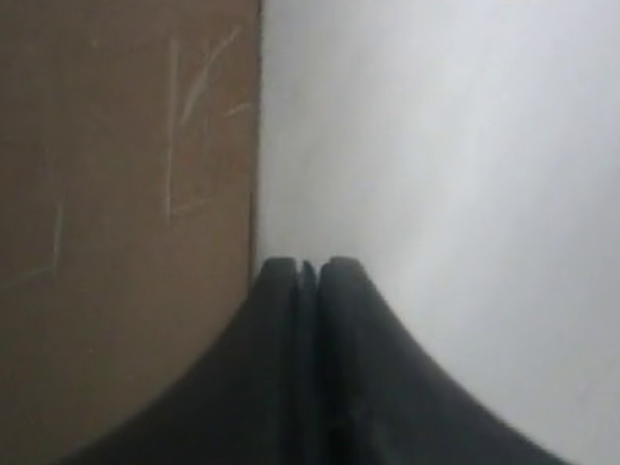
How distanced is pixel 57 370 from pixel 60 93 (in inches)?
2.67

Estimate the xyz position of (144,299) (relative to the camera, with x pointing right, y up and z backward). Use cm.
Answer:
(-4.7, -1.9, -22.6)

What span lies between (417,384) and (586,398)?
18.9 cm

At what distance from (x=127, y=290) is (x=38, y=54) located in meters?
0.074

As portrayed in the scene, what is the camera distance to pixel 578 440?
0.256m

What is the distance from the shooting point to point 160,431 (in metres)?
0.071

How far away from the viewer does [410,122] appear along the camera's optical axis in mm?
251

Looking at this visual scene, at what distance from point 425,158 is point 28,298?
0.428 feet

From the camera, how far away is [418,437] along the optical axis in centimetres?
7.1

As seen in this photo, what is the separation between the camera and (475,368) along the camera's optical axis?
0.264 metres

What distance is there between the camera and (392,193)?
10.22 inches

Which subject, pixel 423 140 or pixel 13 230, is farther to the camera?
pixel 423 140

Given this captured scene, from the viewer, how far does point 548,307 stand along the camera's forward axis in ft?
0.816

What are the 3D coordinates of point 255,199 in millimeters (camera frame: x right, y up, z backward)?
(-20, 12, -281)

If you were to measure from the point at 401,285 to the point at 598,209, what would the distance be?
0.070 m

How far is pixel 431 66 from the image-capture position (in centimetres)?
24.3

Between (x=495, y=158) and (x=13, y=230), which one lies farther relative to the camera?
(x=495, y=158)

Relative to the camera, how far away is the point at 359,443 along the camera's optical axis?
0.228 ft

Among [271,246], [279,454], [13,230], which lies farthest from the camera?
[271,246]

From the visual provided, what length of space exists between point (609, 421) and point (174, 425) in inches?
8.29

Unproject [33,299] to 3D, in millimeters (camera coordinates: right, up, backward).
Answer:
(-64, -15, -182)

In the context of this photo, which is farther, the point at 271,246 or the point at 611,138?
the point at 271,246

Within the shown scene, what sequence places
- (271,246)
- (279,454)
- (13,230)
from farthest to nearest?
(271,246)
(13,230)
(279,454)
